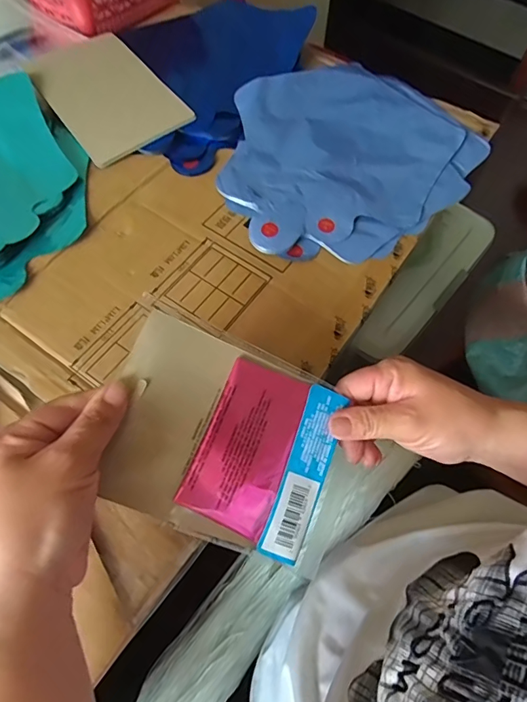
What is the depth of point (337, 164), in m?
0.451
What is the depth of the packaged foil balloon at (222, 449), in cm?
28.4
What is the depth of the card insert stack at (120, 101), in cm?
47.8
